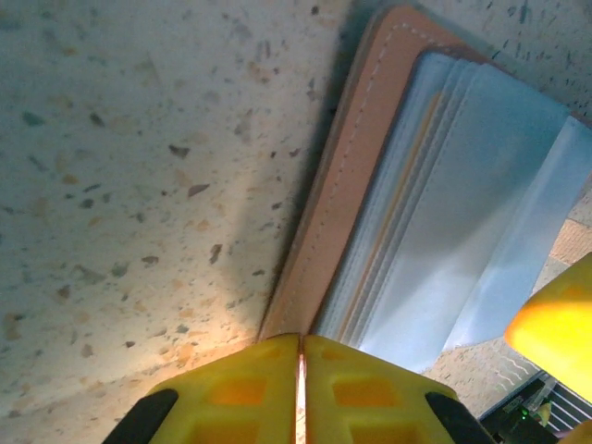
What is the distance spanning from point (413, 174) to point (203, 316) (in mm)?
55

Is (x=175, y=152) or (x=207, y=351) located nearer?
(x=175, y=152)

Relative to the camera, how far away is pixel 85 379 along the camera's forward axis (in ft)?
0.213

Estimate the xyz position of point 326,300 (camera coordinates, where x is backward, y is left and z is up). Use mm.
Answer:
(-87, -7, -19)

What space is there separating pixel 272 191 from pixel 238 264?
0.054ft

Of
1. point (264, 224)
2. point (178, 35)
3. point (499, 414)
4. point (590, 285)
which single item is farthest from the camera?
point (499, 414)

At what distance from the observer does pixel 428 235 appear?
0.305ft

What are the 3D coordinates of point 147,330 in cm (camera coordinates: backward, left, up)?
(-6.8, 2.8, -2.1)

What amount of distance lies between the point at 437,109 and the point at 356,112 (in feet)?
0.065

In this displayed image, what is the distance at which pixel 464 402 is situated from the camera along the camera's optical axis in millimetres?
270

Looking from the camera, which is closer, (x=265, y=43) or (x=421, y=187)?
(x=265, y=43)

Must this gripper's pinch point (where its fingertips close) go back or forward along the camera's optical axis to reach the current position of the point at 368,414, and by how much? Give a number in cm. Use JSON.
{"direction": "back", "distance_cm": 3.6}

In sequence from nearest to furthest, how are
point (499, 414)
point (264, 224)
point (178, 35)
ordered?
point (178, 35) → point (264, 224) → point (499, 414)

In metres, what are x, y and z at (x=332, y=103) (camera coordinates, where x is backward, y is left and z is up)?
(-0.069, -0.007, 0.023)

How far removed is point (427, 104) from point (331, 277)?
0.043 meters

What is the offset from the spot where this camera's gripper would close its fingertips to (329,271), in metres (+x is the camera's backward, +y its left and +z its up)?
(0.009, -0.007, 0.023)

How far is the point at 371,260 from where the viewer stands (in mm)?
86

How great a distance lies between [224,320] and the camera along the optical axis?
79mm

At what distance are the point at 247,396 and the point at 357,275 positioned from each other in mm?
36

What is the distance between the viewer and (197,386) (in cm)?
6.5

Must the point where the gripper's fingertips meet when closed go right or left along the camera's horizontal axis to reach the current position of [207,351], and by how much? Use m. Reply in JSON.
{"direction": "left", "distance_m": 0.021}

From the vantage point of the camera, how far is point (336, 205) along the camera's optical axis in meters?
0.075

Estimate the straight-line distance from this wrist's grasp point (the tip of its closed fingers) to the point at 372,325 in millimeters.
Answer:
21

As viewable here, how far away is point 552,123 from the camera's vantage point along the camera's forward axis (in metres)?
0.103

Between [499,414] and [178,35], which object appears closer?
[178,35]

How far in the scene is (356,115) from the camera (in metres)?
0.067

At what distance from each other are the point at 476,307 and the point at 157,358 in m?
0.120
